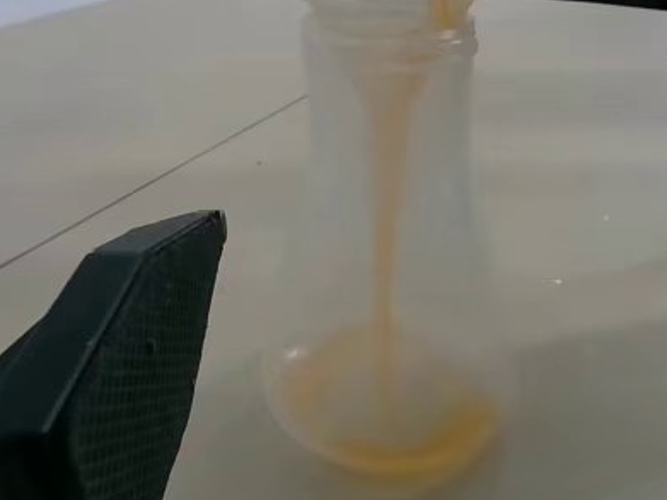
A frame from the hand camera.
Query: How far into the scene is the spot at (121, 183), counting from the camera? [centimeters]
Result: Maybe 39.7 cm.
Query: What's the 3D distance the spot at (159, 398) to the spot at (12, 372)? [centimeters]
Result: ~1.8 cm
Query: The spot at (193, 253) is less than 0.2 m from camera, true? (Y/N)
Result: Y.
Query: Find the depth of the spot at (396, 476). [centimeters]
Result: Looks like 21.0 cm.
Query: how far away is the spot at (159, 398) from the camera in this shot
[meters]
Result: Maybe 0.078 m.
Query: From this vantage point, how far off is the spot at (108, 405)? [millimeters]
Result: 67 mm, roughly.
